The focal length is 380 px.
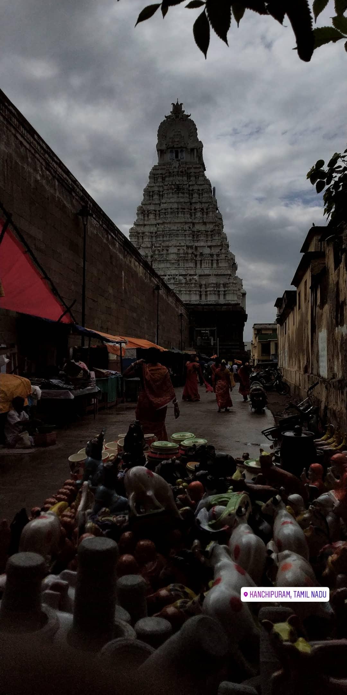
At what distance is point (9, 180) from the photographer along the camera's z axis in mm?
7613

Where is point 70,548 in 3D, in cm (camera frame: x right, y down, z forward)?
(-49, 94, 181)

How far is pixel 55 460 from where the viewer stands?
511 centimetres

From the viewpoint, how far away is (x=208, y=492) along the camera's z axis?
234 centimetres

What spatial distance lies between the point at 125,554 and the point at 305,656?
2.77 ft

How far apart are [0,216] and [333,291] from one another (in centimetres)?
606

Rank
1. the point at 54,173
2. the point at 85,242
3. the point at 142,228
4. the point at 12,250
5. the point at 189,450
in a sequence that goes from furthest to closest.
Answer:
the point at 142,228 > the point at 85,242 > the point at 54,173 > the point at 12,250 > the point at 189,450

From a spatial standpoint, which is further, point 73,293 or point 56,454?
point 73,293

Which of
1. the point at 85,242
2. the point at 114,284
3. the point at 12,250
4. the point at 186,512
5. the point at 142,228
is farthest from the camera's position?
the point at 142,228

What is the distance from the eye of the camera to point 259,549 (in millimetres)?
1519

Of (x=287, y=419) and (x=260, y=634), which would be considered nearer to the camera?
(x=260, y=634)

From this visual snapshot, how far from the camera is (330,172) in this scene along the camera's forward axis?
2691mm

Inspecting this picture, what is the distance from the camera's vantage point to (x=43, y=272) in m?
5.82

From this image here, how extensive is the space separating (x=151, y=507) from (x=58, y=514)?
1.98 feet

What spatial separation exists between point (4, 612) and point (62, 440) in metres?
5.51

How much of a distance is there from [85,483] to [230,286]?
39068 mm

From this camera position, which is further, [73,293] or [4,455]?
[73,293]

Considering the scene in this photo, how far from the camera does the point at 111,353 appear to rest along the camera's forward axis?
42.2 feet

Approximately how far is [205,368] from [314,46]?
23853 millimetres

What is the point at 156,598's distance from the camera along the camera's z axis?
1.45 m

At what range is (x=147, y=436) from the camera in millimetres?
3904

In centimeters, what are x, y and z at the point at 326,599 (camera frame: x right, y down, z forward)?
(51, 83, 127)

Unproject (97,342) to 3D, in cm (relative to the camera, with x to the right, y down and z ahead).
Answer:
(-249, -15, 1261)
